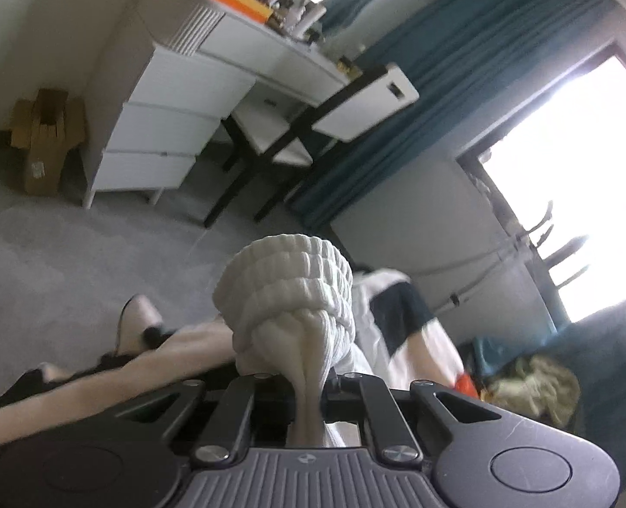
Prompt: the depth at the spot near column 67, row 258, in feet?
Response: 2.6

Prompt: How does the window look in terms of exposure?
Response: Very bright and overexposed.

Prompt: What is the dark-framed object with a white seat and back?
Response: It is a chair.

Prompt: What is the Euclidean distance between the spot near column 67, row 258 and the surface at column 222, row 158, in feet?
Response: 3.4

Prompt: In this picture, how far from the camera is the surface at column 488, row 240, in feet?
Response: 4.7

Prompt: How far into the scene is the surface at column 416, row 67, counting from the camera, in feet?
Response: 4.7

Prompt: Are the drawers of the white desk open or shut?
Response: The drawers are shut.

